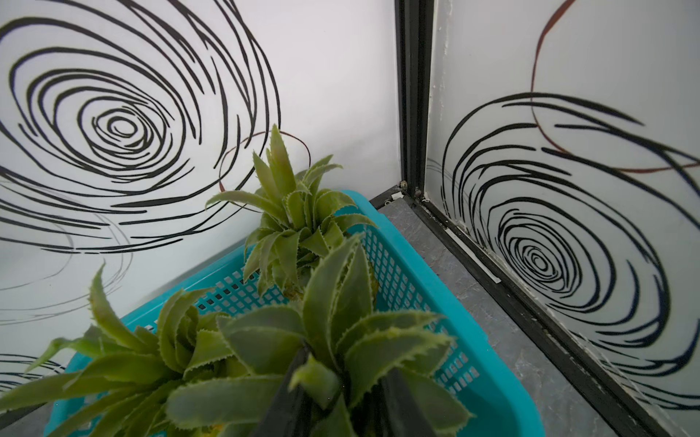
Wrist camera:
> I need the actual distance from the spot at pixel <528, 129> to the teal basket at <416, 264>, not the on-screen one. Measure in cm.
Around 15.5 cm, point to point.
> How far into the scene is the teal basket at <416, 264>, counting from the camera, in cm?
The camera is 22.3 cm from the teal basket at <416, 264>.
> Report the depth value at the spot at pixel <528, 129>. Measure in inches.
Around 8.8 in.
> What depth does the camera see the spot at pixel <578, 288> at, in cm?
Roughly 25.2 cm from the viewpoint.
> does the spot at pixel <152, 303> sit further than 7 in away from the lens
Yes.
